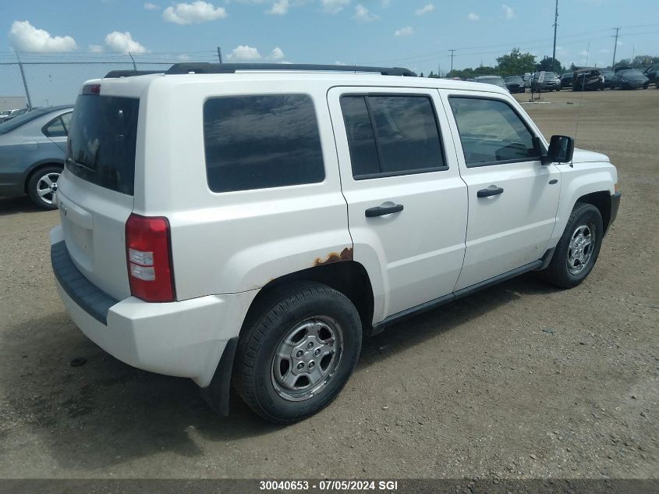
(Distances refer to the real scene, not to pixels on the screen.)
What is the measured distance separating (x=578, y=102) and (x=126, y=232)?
1196 inches

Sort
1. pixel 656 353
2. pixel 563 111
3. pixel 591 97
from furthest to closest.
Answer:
pixel 591 97, pixel 563 111, pixel 656 353

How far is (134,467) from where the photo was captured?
8.80 ft

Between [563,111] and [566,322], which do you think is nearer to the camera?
[566,322]

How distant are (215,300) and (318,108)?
122 centimetres

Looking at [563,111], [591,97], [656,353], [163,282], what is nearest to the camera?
[163,282]

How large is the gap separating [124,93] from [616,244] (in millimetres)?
5882

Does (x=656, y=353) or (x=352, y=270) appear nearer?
(x=352, y=270)

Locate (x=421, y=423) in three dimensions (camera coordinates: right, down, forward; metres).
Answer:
(0.54, 1.04, 3.04)

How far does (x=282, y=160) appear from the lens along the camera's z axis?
2777 millimetres

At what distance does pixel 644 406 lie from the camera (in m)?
3.16

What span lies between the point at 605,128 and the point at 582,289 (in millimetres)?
15512

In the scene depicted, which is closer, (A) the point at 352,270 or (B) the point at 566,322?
(A) the point at 352,270

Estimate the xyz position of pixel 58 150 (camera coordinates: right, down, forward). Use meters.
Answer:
(-4.12, -1.47, 7.86)

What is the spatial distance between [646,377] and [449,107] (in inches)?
89.0

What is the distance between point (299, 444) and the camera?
9.46 ft

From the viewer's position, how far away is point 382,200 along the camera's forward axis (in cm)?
313

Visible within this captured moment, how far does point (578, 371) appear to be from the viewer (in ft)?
11.7

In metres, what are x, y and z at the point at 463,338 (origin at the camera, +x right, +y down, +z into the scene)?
(1.05, 0.72, 4.05)

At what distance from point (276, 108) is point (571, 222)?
3.13 m

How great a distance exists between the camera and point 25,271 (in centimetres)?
550

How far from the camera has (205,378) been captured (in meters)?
2.66

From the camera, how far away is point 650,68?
3891 cm
